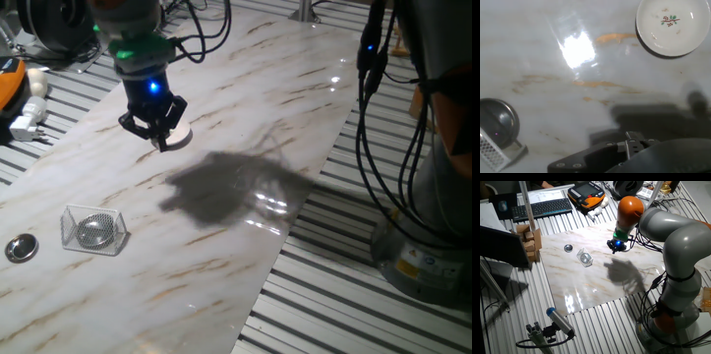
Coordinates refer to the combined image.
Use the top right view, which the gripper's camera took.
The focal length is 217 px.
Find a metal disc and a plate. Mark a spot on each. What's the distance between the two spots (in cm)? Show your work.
Metal disc: at (494, 122), depth ~ 32.6 cm
Plate: at (673, 25), depth ~ 31.5 cm
Difference in the image plane ~ 30.0 cm
Depth difference = 32.6 - 31.5 = 1.1 cm
Distance = sqrt(difference in the image plane**2 + depth difference**2) = sqrt(30.0**2 + 1.1**2) = 30.0 cm
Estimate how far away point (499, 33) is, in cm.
32.3
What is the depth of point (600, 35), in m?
0.324
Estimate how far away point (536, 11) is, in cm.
32.2
